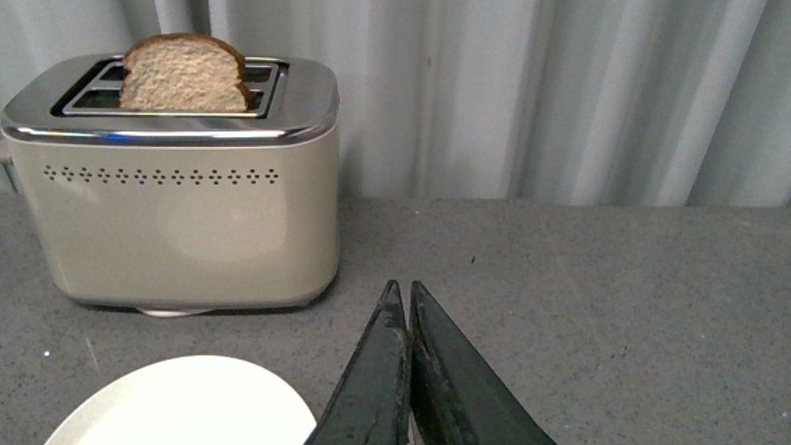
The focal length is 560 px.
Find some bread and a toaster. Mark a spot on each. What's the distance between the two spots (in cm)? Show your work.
Bread: pixel (179, 72), depth ≈ 42.1 cm
Toaster: pixel (167, 213), depth ≈ 41.6 cm
Difference across the image ≈ 10.7 cm
Depth difference = 42.1 − 41.6 = 0.5 cm
Total distance = √(difference across the image² + depth difference²) = √(10.7² + 0.5²) = 10.7 cm
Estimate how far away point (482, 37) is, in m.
0.568
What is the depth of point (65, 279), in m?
0.461
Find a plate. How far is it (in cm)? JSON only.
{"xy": [200, 426], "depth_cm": 39.0}
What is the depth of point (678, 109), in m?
0.601
